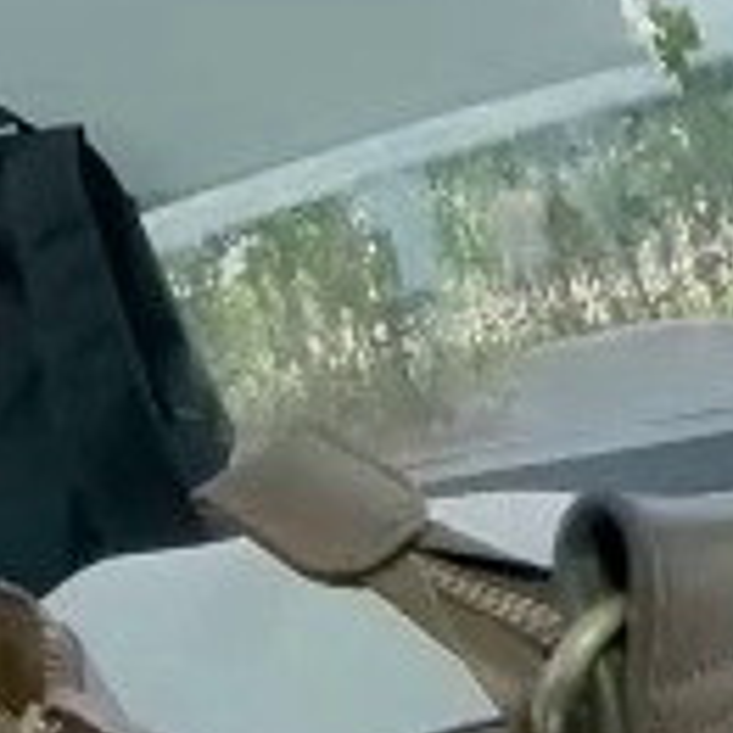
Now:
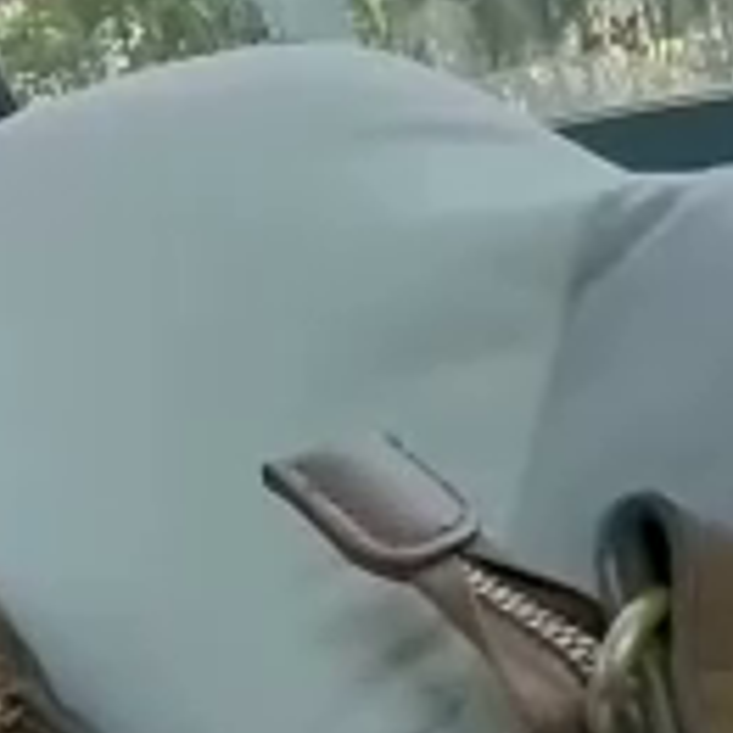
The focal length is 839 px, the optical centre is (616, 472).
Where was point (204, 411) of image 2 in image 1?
out of view
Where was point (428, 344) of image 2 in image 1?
out of view
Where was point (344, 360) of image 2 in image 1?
out of view
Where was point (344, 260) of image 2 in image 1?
hidden
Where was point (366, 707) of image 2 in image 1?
out of view
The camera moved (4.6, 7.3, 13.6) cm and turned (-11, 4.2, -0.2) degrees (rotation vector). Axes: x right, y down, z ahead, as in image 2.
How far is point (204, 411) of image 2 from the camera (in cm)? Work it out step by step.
Same point in image 1: out of view, so can't triangulate
Estimated depth ≈ 20.1 cm
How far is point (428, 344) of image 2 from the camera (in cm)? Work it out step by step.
Same point in image 1: out of view, so can't triangulate
Estimated depth ≈ 19.7 cm
